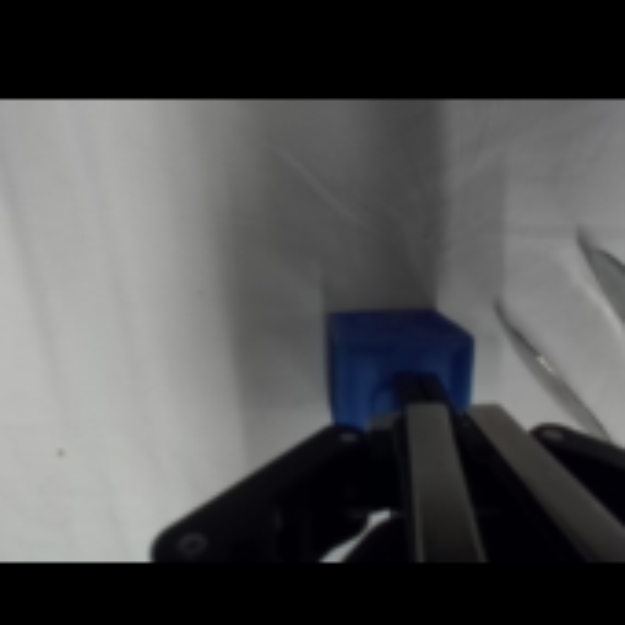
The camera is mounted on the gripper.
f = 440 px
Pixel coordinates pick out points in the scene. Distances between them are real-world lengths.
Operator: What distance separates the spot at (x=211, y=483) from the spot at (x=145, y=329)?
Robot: 0.090 m
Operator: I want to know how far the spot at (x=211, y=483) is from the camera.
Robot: 0.238 m
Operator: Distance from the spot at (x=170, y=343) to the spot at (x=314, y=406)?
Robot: 0.079 m
